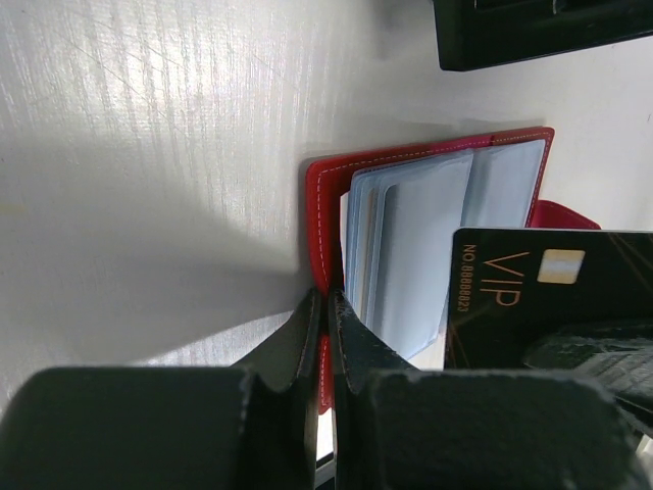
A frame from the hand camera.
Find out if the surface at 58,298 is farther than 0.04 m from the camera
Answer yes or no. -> Yes
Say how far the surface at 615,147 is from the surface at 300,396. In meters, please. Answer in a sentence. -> My estimate is 0.322 m.
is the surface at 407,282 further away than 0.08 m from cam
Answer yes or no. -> Yes
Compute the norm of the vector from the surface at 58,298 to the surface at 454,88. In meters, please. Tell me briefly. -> Around 0.143 m, point to point.
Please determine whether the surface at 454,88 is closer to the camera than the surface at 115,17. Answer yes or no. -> No
